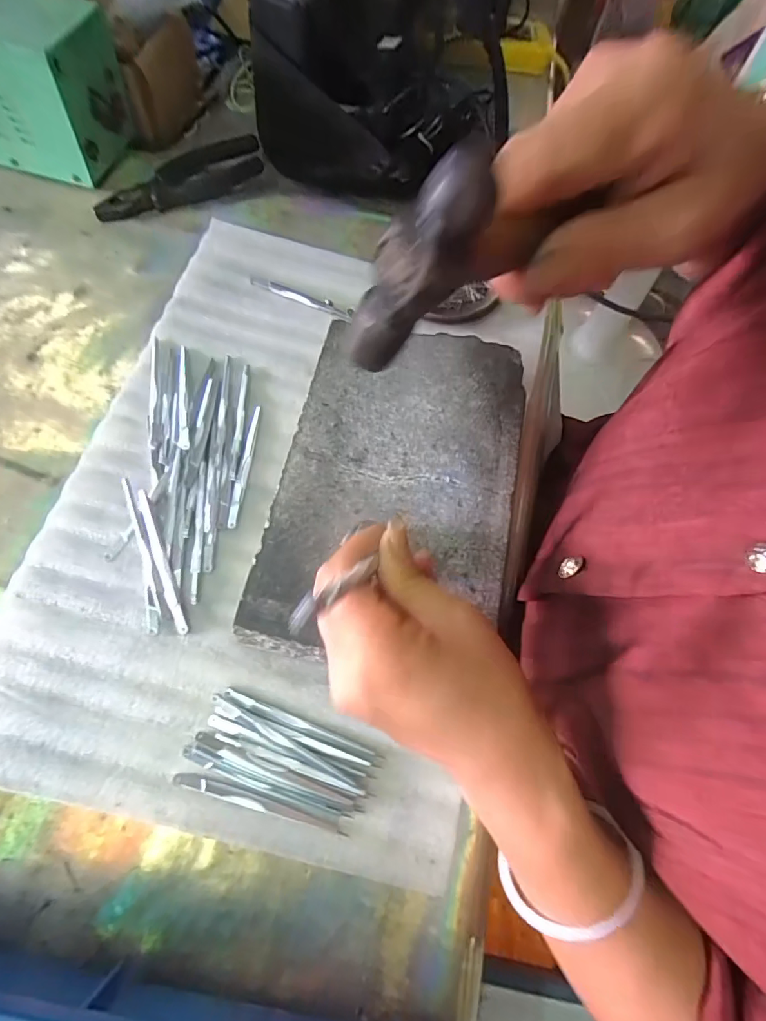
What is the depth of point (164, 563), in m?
0.31
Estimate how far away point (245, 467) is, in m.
0.35
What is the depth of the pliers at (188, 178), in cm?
44.5
